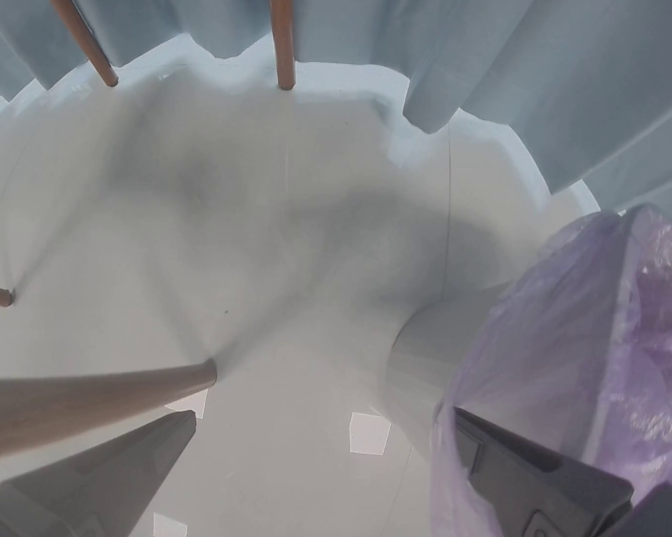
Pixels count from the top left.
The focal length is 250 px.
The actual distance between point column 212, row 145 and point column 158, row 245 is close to 0.154m.
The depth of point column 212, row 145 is 0.304m.
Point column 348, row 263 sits 0.294m from the camera.
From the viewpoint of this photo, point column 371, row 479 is 0.239m away.
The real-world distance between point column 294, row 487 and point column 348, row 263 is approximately 0.268m.
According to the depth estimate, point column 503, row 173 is 0.359m from the camera.
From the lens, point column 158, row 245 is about 0.267m away.
